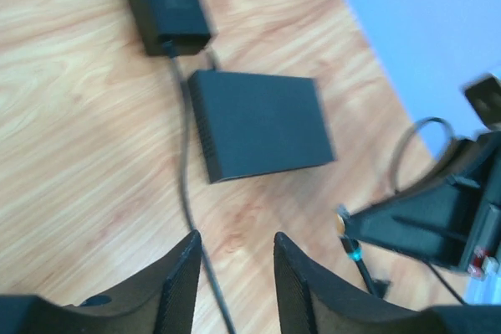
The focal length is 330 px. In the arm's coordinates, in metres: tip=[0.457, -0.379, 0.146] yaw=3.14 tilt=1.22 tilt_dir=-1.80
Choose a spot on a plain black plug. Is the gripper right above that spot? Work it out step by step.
Plain black plug: pixel (165, 18)
Spot straight below the gripper: (148, 265)
Offset right in the image ≈ -0.018 m, after correcting for the viewing angle (in raw pixels, the point is right of the landing spot)
Offset up in the image ≈ 0.192 m
Image right, in the arm's axes = (cos(yaw), sin(yaw)) = (cos(3.14), sin(3.14)) = (-1.000, 0.002)
Image up, in the arm's axes = (-sin(yaw), cos(yaw)) = (-0.002, -1.000)
Move = offset right × image right + offset up × image up = -0.018 × (-1.000, 0.002) + 0.192 × (-0.002, -1.000) = (0.018, -0.192) m
Target = tip + move = (0.457, -0.379) + (0.018, -0.192) = (0.475, -0.571) m
Length of the move = √(0.018² + (-0.192)²) = 0.193 m
Lined up (within 0.02 m)? 0.193 ≥ 0.02, so no
